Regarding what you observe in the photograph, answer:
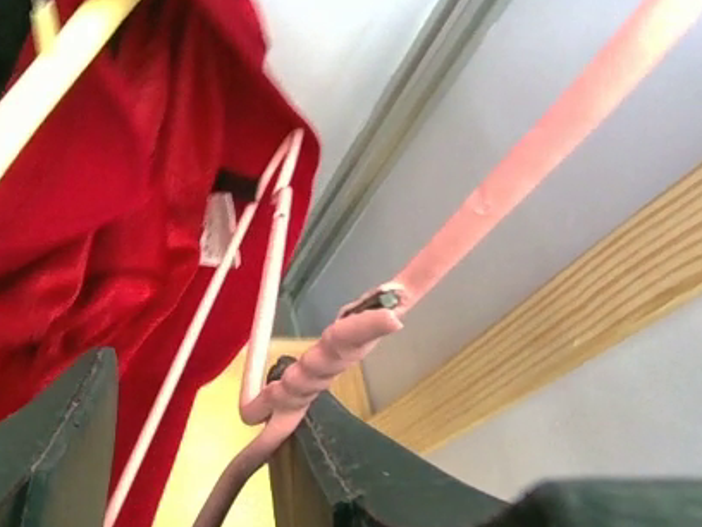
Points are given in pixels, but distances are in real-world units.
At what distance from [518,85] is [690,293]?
0.206 meters

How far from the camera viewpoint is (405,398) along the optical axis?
0.579 meters

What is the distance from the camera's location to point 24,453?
3.36 inches

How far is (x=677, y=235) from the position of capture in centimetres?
37.5

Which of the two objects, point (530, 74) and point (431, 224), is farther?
point (431, 224)

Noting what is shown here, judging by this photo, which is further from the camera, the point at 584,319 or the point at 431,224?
the point at 431,224

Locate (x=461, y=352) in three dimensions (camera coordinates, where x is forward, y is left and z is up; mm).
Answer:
(519, -71, -59)

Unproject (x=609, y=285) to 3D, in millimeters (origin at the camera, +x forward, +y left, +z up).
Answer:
(407, -127, -11)

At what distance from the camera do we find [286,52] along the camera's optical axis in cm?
56.2

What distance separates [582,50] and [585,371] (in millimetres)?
191

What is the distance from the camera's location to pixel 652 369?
430 millimetres

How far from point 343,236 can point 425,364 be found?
0.174m

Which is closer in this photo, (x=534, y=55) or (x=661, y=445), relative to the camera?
(x=661, y=445)

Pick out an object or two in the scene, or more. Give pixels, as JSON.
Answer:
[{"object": "bare pink wire hanger", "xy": [326, 348]}]

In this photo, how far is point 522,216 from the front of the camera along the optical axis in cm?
52.6

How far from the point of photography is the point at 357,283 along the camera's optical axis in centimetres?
71.9

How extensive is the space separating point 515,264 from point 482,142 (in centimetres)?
9.3

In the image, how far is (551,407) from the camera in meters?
0.494
